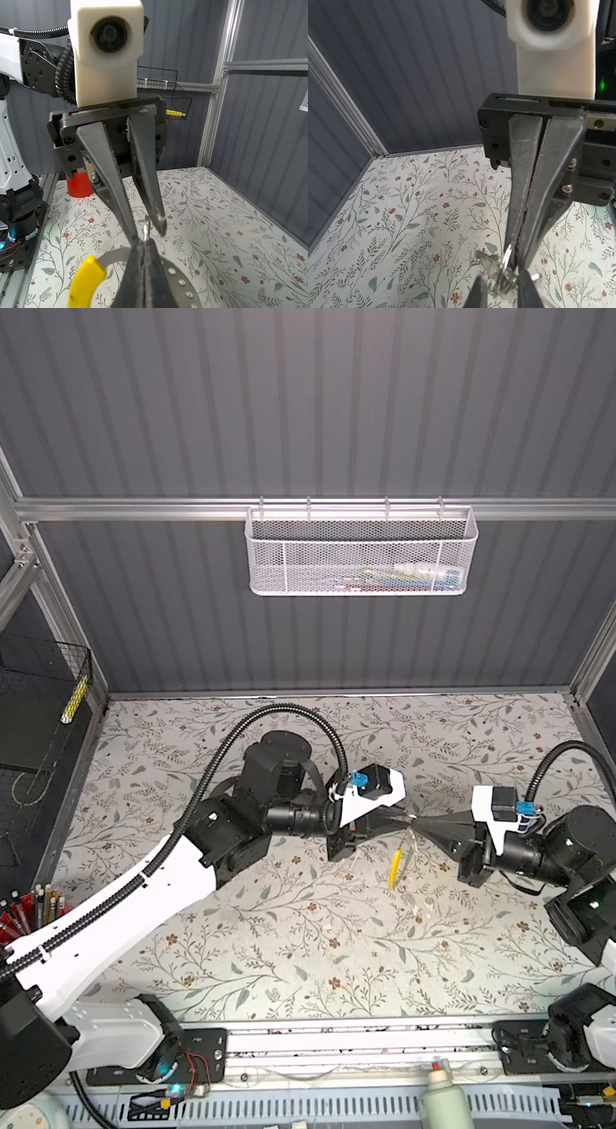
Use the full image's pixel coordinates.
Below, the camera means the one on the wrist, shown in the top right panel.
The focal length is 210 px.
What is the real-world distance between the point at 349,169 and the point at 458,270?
1.723ft

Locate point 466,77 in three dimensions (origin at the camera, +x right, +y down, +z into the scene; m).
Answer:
(0.019, -0.205, 0.626)

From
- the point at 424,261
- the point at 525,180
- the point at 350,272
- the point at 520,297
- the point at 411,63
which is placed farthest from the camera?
the point at 411,63

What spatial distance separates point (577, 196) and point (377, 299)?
45.2 centimetres

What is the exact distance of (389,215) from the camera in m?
0.593

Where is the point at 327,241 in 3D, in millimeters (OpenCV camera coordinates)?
(-329, 209, 596)

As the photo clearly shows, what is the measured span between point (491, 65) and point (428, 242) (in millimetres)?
454

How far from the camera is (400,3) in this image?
21.68 inches

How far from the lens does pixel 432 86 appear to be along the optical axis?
0.669m

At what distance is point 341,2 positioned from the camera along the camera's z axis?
58.6 centimetres

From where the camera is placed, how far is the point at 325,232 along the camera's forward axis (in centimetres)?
62.3

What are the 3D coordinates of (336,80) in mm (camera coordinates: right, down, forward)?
(-364, -204, 724)

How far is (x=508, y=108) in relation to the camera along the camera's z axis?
13.7 cm

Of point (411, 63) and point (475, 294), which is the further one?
point (411, 63)

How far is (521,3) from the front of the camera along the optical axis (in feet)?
0.300

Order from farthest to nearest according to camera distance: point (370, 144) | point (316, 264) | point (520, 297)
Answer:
point (370, 144)
point (316, 264)
point (520, 297)

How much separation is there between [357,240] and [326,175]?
0.232 metres

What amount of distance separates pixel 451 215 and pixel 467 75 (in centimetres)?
36.8

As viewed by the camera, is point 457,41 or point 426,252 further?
point 457,41

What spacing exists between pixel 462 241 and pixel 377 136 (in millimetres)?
543

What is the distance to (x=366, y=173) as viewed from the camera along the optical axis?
2.502ft

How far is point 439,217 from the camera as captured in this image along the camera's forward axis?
0.535 meters

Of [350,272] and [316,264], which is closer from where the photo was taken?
[350,272]
